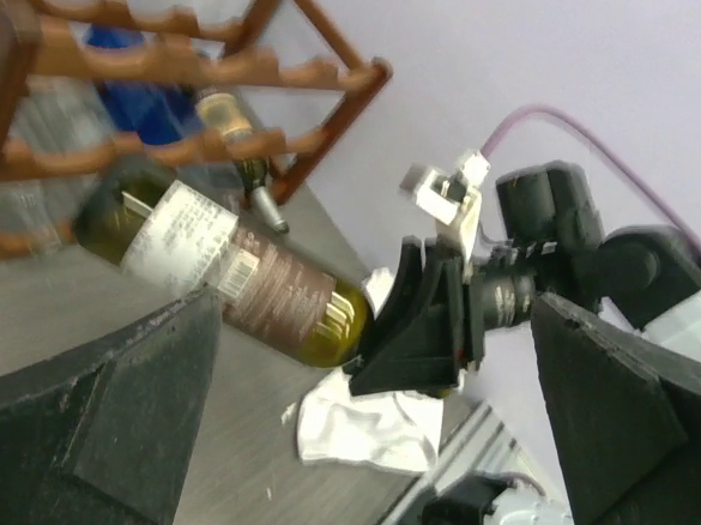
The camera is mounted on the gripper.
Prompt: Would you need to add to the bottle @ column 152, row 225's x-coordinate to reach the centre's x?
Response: yes

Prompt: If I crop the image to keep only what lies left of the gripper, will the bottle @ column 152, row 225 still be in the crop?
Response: yes

